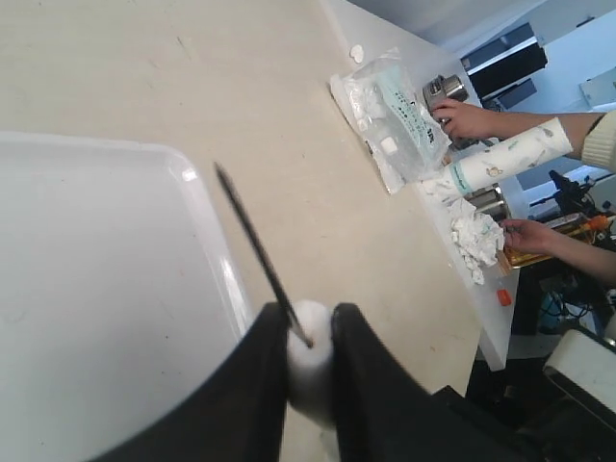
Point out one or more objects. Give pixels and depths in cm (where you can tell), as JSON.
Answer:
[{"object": "skewer", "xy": [252, 236]}, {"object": "tray", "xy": [88, 290], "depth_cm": 26.9}]

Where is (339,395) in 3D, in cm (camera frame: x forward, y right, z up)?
(9.9, 0.7, -3.9)

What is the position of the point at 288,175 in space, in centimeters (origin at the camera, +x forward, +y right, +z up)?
(51.4, -2.0, 3.7)

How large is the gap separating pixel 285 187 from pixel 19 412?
0.323 meters

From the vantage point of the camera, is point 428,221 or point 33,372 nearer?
point 33,372

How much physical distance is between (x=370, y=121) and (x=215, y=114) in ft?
1.181

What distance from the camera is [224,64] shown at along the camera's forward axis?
19.91 inches

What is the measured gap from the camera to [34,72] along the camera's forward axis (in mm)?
307

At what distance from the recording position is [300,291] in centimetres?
44.1

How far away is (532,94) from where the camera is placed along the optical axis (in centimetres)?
512.0

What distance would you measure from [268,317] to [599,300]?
5.026ft

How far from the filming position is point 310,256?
48.0 centimetres

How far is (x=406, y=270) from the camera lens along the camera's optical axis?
0.669m

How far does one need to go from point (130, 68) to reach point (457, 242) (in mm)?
688

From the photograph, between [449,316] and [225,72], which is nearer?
[225,72]

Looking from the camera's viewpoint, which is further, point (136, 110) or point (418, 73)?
point (418, 73)

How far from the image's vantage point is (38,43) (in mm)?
319

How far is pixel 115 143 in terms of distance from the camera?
32.2cm
